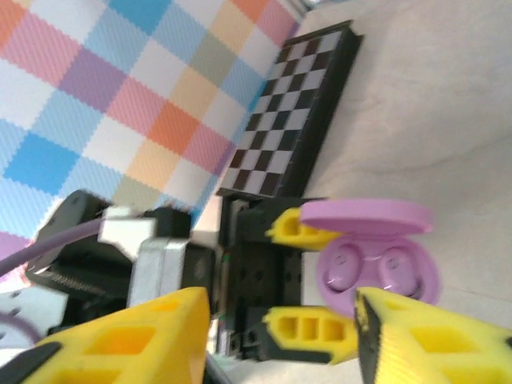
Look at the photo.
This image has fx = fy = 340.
| remaining TCP advance to the lilac earbud at 344,265 | 0.06 meters |
| the lilac earbud at 344,265 left or right of hand | right |
